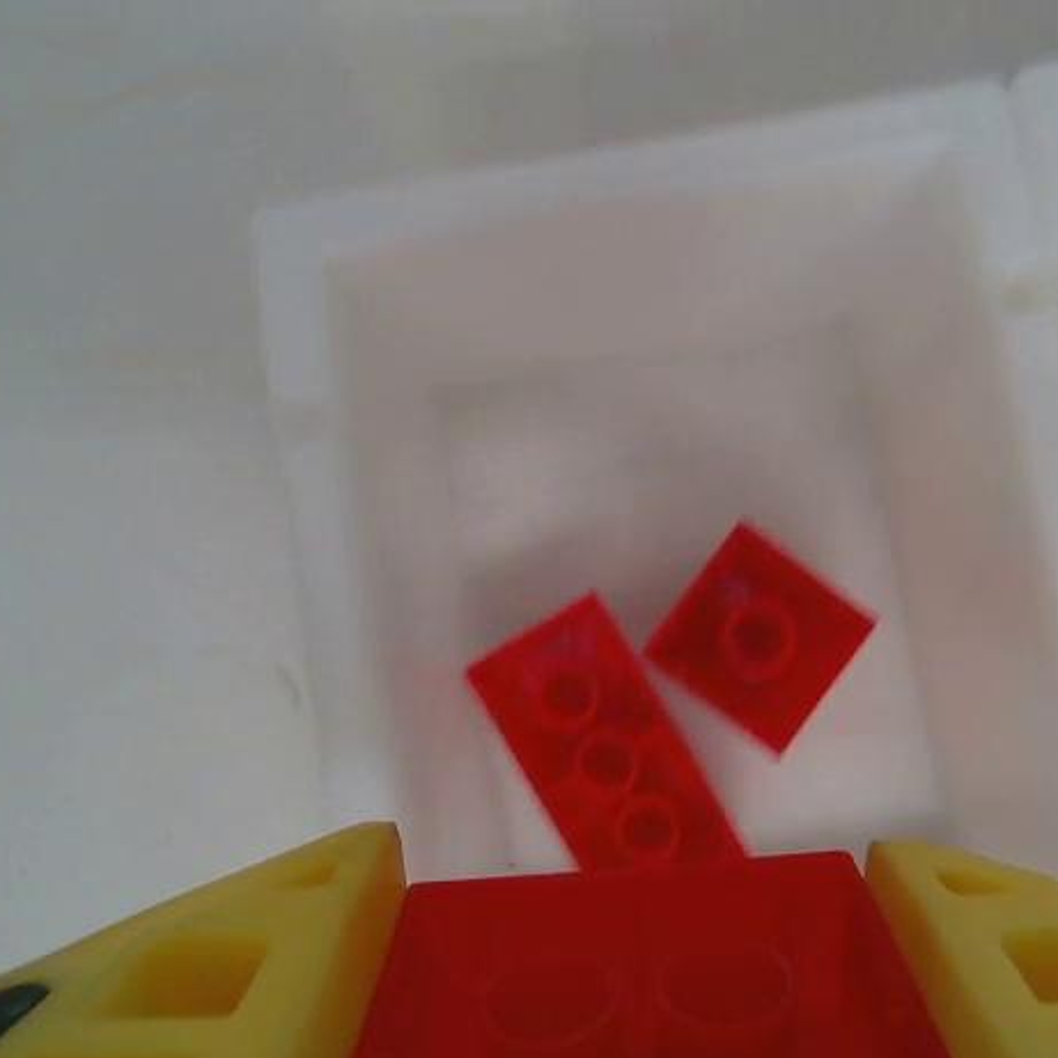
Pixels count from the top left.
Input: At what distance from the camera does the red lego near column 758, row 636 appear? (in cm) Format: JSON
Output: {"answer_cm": 16.6}
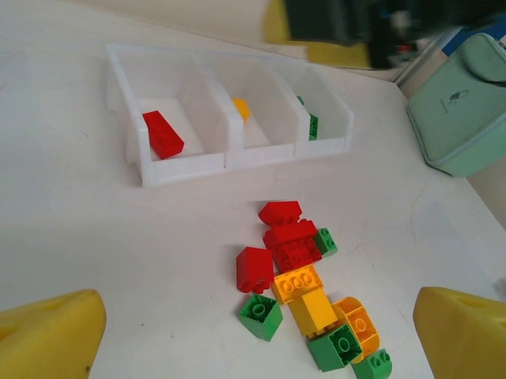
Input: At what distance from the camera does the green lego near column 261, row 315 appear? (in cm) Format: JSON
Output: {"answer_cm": 31.4}
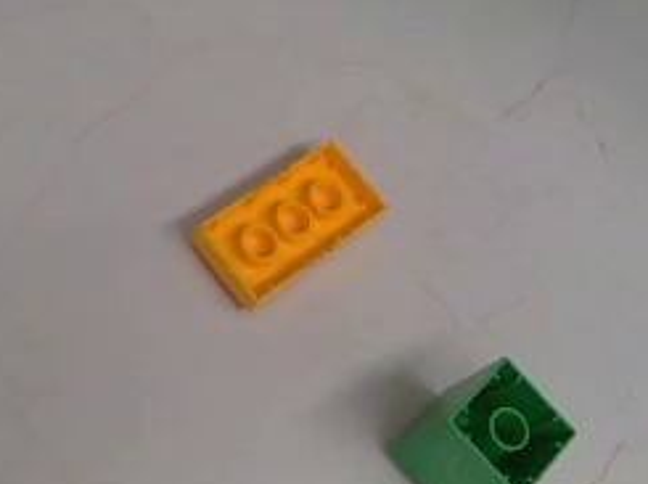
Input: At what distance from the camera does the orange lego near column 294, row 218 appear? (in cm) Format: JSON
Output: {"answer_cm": 34.4}
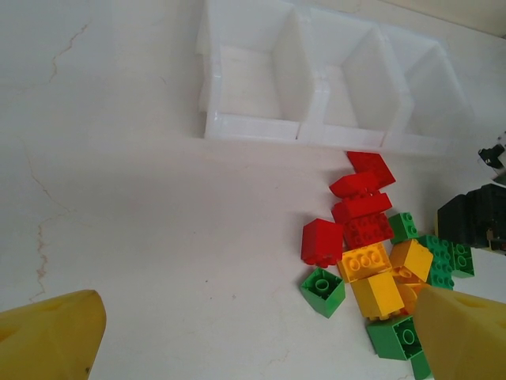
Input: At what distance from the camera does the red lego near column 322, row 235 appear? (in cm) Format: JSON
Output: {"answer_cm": 31.5}
